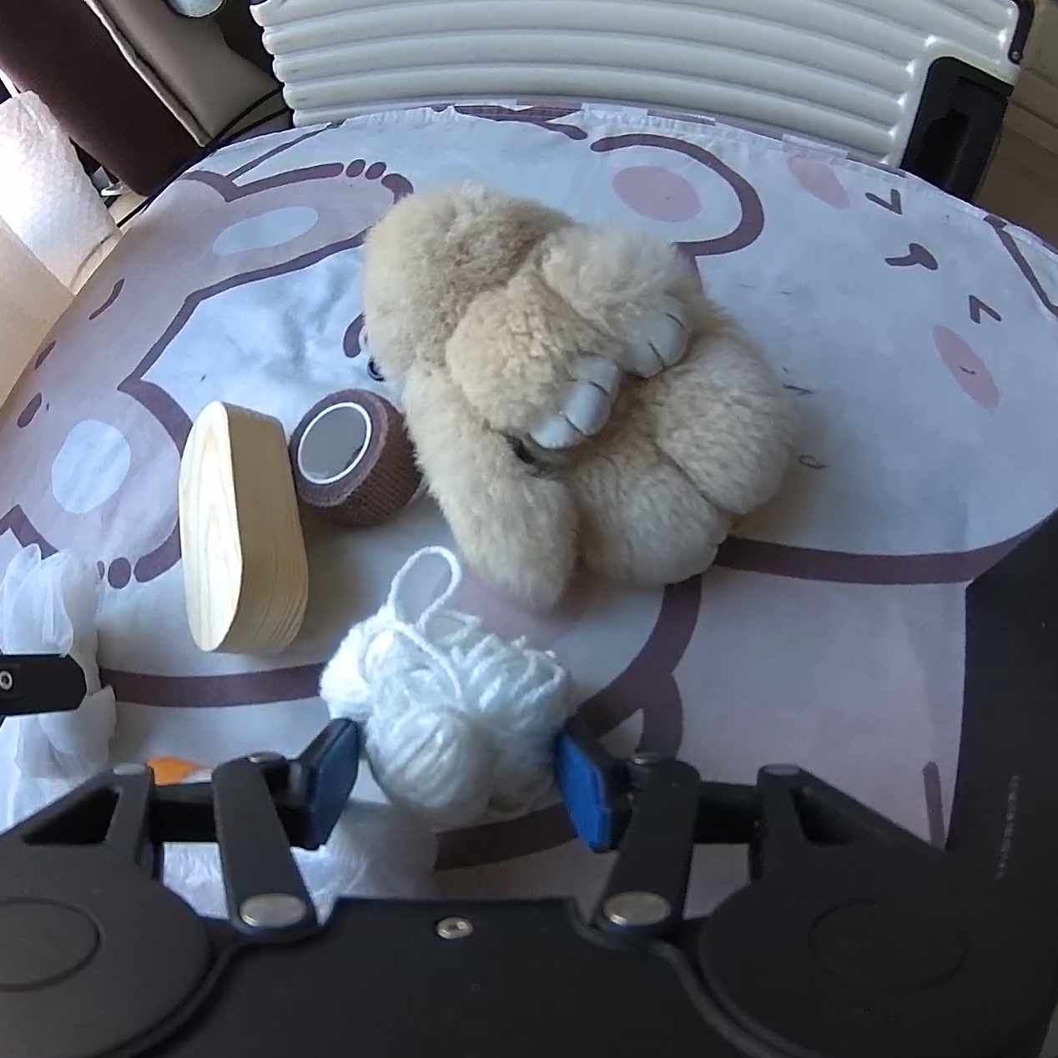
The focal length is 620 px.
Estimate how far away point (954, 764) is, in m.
0.146
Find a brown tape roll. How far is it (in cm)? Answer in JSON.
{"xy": [352, 453], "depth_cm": 19.1}
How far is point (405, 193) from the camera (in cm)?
28.9
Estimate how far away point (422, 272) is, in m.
0.163
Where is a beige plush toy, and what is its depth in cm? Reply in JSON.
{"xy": [593, 415], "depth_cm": 15.0}
